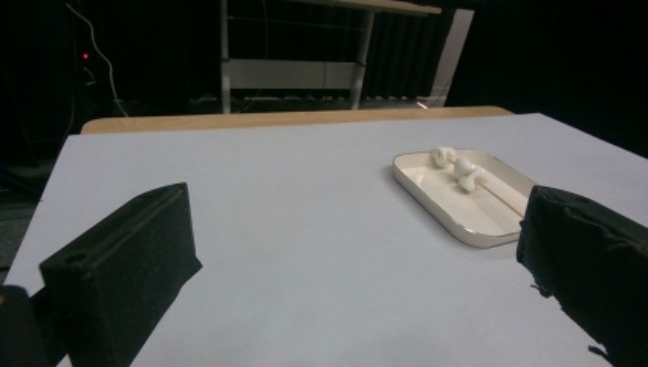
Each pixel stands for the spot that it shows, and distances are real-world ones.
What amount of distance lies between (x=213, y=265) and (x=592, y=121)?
1.079 m

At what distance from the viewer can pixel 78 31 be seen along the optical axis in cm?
144.7

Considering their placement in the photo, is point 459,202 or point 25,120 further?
point 25,120

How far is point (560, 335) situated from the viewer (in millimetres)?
227

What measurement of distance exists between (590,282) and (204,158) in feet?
1.172

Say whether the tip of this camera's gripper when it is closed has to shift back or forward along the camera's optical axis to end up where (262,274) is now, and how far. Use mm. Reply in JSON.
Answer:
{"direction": "forward", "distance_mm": 129}

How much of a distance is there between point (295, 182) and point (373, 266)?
13.0 cm

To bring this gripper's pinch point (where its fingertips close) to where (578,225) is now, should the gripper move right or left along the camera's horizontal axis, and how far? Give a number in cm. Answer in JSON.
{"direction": "right", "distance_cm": 4.3}

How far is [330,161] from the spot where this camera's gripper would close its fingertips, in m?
0.286

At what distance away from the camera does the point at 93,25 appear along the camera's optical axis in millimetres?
1489

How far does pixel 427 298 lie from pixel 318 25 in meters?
1.803

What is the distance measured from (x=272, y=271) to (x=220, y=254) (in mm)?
43

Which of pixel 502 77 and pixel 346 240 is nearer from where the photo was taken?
pixel 346 240

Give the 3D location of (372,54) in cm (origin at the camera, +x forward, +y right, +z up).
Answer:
(233.3, 33.8, 91.3)

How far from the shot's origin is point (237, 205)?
0.995 ft

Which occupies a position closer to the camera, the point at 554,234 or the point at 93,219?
the point at 554,234

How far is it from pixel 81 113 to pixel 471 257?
1.490 meters

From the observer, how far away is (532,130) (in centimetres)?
58.4

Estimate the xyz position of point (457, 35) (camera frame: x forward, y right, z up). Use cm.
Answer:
(255.7, 103.5, 114.7)

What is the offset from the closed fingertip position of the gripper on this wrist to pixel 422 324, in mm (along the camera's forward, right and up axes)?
(109, 56, -92)

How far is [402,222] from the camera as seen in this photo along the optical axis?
312 mm

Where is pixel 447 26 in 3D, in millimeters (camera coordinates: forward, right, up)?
(2451, 913, 1168)

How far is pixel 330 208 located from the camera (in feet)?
1.038

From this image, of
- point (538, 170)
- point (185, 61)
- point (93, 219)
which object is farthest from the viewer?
point (185, 61)

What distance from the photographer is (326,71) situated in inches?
74.50

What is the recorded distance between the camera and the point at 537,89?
1069 mm

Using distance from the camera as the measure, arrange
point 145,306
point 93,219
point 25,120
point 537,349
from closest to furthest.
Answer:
point 145,306 → point 537,349 → point 93,219 → point 25,120
